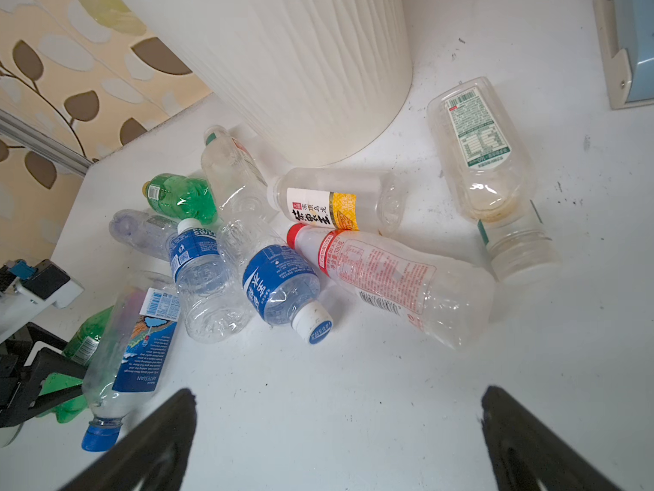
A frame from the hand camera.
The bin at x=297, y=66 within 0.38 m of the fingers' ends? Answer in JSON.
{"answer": true}
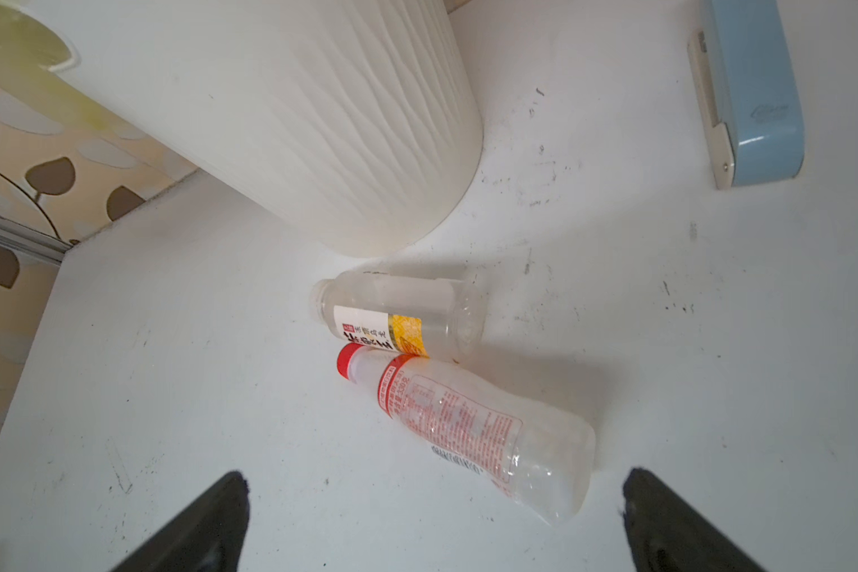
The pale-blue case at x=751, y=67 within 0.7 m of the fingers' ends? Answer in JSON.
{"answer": true}
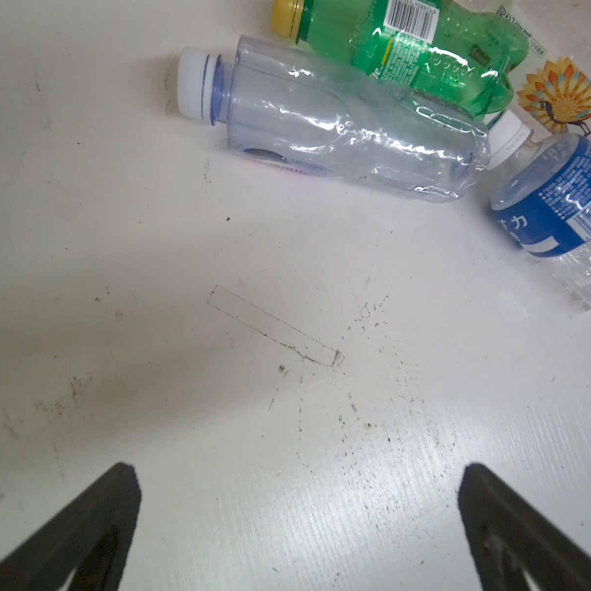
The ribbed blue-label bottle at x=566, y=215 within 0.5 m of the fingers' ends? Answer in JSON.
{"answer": true}
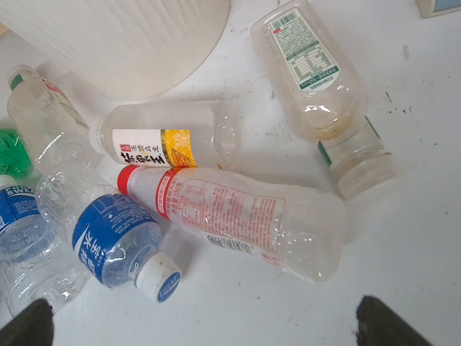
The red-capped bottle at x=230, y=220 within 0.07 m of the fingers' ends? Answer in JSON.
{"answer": false}
